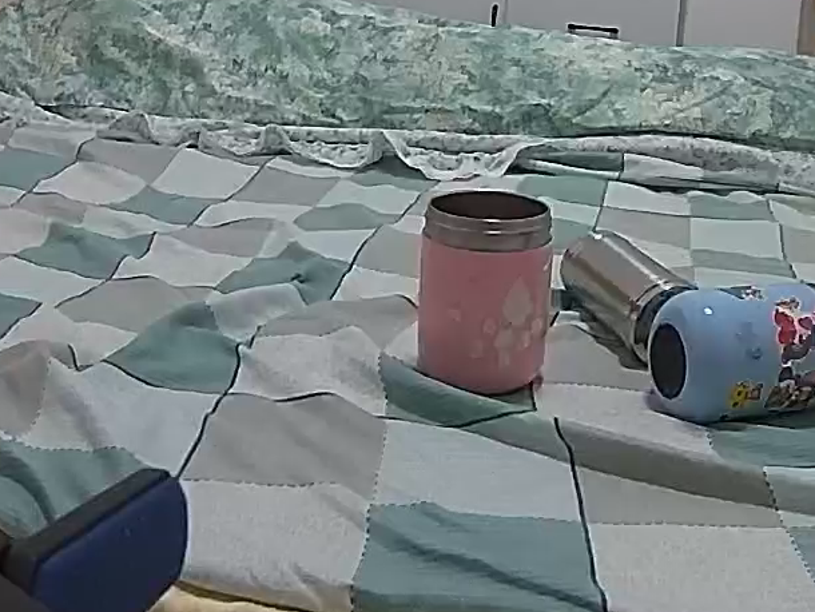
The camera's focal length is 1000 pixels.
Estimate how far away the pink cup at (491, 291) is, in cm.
59.4
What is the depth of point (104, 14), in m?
1.42
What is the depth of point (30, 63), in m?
1.34
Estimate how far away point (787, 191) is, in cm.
120.8
